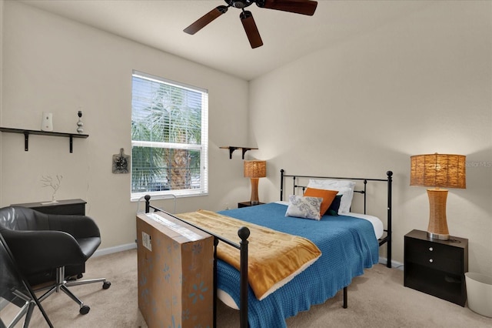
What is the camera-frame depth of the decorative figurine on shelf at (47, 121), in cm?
258.8
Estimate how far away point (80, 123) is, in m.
2.820
